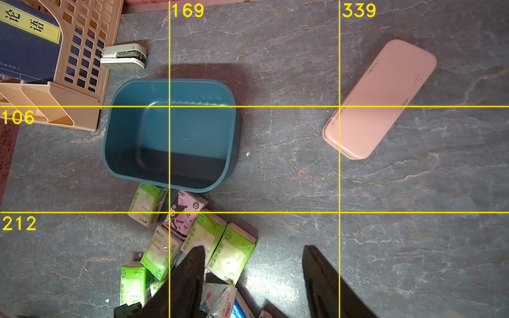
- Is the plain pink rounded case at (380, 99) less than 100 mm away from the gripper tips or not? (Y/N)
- N
